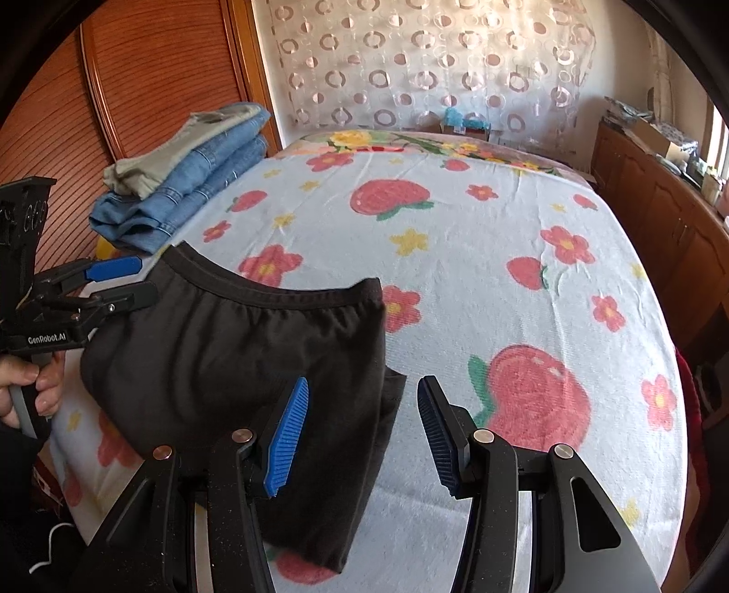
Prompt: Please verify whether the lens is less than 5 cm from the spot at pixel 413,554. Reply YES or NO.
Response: NO.

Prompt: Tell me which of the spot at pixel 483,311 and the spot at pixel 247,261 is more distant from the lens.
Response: The spot at pixel 247,261.

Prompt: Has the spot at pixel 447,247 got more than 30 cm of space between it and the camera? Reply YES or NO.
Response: NO.

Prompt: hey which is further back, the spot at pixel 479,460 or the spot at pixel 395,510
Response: The spot at pixel 395,510.

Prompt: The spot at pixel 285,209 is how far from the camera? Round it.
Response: 27 cm.

